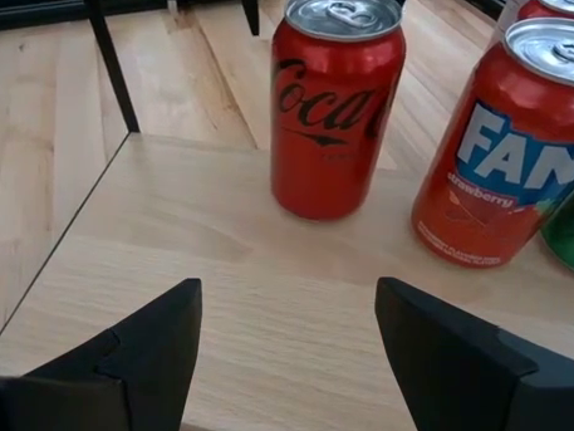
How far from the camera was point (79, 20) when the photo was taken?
0.540 m

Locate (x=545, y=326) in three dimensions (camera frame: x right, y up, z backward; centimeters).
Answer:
(13.8, -5.9, -22.7)

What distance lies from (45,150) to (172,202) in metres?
0.186

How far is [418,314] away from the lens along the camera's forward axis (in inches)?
3.37

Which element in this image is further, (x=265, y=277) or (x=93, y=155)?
(x=93, y=155)

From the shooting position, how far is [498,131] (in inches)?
7.15

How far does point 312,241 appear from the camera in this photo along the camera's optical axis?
25.8 centimetres

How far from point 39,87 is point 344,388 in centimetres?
44.8

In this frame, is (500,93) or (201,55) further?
(201,55)

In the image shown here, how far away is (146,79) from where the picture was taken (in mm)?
452

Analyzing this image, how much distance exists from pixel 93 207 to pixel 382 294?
8.81 inches

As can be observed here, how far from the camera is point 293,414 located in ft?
0.625

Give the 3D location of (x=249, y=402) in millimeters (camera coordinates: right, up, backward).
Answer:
(-18, -90, -192)

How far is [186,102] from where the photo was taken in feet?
1.398

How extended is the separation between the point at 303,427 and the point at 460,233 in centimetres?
13.0

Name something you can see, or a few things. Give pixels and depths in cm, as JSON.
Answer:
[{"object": "red Coca-Cola can", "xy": [335, 106], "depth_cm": 19.7}, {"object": "light-wood shelf", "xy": [232, 295], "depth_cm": 22.9}]

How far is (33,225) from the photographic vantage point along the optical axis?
0.310m

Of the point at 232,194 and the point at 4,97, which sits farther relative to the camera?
the point at 4,97
